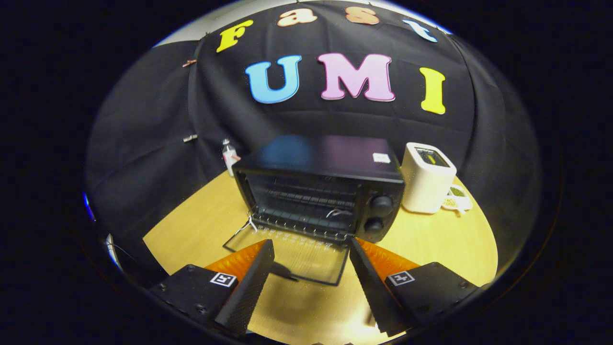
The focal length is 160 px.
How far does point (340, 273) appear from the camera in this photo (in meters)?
0.250

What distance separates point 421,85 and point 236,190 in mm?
1004

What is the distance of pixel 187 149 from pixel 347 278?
3.659 ft

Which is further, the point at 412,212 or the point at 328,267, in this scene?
the point at 412,212

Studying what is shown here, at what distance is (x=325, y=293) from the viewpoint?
212mm

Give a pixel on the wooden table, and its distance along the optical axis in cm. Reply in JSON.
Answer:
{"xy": [191, 225], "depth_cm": 38.6}

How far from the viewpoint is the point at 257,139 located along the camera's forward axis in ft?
2.646

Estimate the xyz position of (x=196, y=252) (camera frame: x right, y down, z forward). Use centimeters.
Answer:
(-31.2, 22.9, 29.3)

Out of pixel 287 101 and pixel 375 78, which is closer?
pixel 375 78

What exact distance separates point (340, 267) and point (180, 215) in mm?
599

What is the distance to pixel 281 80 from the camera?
62.1cm

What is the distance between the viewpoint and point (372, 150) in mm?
303

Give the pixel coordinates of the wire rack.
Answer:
(307, 204)

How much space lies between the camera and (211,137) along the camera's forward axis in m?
0.801

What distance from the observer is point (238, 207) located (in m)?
0.449

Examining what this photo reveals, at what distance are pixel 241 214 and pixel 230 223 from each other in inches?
1.82

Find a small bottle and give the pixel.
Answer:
(230, 156)

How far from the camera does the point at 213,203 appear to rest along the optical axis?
47.6 centimetres

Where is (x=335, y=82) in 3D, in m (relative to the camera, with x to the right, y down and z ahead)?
(0.113, -0.515, 0.591)

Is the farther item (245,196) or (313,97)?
(313,97)

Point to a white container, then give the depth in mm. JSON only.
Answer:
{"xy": [426, 178], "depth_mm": 310}

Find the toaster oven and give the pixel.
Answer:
[320,184]
